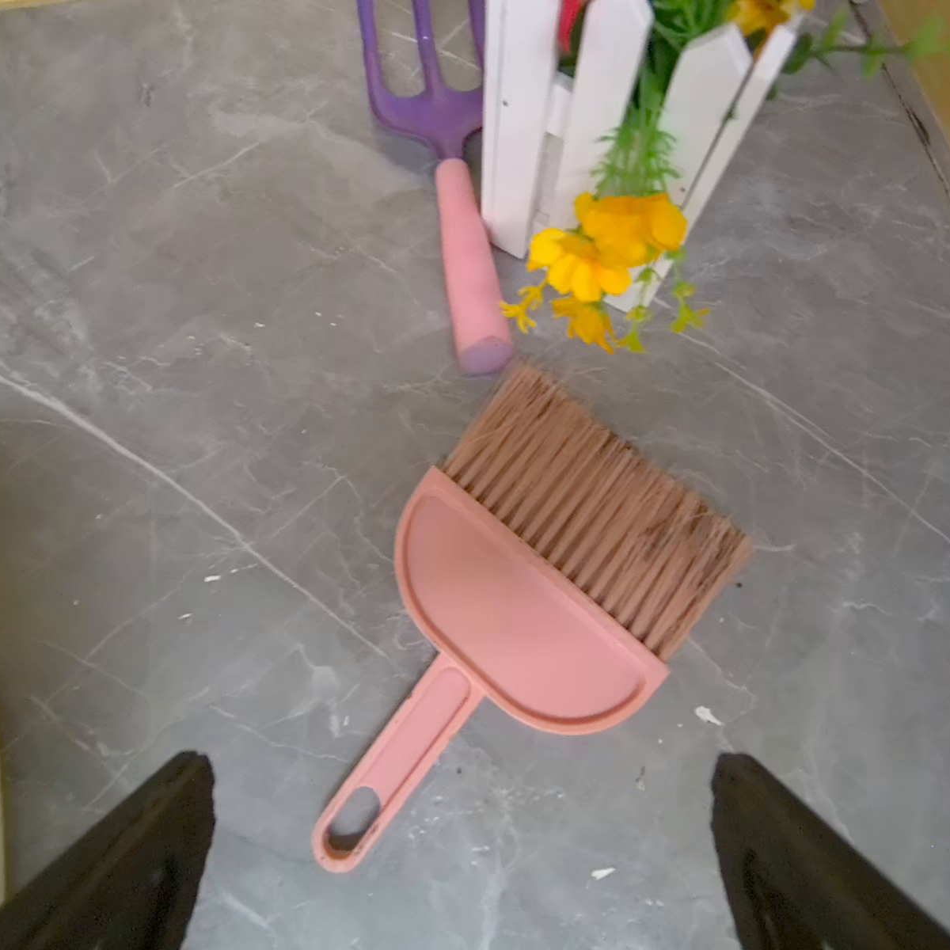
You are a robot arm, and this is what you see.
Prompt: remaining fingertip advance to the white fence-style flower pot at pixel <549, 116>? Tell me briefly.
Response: Estimated 17.5 cm.

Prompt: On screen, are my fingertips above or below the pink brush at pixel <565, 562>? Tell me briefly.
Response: In the photo, the fingertips are below the pink brush at pixel <565, 562>.

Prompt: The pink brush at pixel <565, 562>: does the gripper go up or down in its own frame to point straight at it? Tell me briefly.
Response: Move down.

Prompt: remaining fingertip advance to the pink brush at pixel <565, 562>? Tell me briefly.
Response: Estimated 12.1 cm.

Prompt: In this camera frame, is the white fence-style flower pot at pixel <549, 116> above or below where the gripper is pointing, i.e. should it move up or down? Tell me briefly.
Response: Move up in the image.

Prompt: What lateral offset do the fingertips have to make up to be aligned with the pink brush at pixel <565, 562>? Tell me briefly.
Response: Around 5.0 cm to the right.

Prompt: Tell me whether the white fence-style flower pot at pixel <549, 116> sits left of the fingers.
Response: No.

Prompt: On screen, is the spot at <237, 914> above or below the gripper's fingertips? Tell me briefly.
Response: The spot at <237, 914> appears below the gripper's fingertips in the image.

